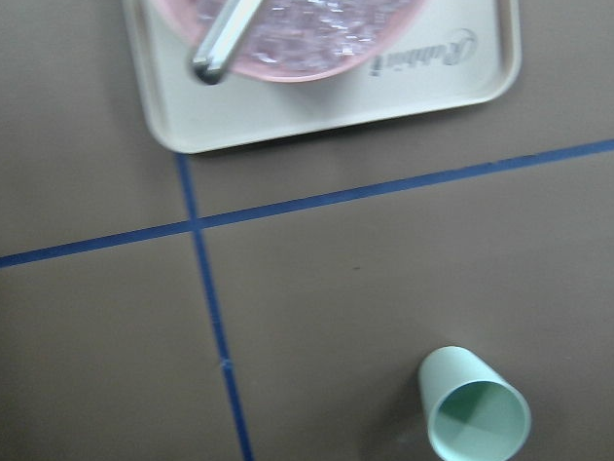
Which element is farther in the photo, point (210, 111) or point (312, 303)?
point (312, 303)

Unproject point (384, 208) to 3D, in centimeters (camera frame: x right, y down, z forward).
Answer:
(6.9, -2.0, 40.0)

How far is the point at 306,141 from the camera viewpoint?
391 millimetres

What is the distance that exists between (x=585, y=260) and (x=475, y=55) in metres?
0.21

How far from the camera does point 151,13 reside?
0.37m

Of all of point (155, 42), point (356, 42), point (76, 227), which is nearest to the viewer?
point (356, 42)

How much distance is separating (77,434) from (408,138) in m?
0.42

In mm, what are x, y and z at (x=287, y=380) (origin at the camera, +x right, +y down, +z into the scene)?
(-18, 142, 429)

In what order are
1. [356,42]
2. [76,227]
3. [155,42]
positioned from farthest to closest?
[76,227], [155,42], [356,42]

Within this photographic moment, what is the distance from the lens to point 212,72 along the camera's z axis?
0.27 meters

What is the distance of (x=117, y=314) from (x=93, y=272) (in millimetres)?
44

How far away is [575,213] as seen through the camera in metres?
0.40

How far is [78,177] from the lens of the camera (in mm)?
397

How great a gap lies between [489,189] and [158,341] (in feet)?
1.09

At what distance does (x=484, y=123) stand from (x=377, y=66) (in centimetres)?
10.3

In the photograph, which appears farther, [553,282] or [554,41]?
[553,282]

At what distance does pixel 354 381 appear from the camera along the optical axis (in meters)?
0.43

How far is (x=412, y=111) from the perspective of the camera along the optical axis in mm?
378

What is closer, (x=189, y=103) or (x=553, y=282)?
(x=189, y=103)

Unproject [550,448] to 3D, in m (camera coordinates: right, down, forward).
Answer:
(0.238, 0.213, 0.439)

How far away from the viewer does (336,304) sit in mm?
415

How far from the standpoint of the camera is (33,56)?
38.0 cm

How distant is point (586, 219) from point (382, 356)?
21.8 cm
